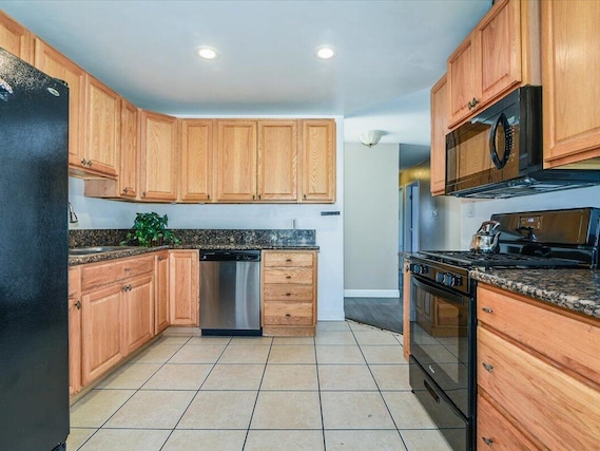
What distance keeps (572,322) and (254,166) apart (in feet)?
9.63

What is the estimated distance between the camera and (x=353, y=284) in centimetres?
491

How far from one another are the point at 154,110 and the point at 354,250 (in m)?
3.29

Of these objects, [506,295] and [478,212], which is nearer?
[506,295]

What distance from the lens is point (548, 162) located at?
1347 mm

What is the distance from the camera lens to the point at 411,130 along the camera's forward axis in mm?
4197

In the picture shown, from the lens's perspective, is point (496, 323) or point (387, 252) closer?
point (496, 323)

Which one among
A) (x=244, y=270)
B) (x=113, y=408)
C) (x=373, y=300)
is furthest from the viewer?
(x=373, y=300)

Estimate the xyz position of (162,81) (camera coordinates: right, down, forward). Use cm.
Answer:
(-121, -127, 281)

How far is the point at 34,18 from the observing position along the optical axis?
197 cm

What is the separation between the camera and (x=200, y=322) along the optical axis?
3.12m

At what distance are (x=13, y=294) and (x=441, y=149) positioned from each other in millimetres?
2548

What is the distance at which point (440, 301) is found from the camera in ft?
5.37

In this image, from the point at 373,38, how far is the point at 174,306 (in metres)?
2.86

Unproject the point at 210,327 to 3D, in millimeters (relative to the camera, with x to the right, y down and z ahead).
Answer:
(-877, 1003, 3116)

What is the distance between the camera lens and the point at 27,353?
3.63ft

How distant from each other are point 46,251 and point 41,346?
0.35 m

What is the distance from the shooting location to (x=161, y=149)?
10.7ft

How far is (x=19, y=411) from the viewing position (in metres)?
1.06

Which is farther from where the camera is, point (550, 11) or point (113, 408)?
point (113, 408)

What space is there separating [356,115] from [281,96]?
1018 millimetres

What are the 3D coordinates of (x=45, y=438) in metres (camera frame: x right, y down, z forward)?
(-0.94, 0.79, 1.18)

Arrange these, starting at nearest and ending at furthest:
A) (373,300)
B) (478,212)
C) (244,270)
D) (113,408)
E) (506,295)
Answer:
(506,295)
(113,408)
(478,212)
(244,270)
(373,300)
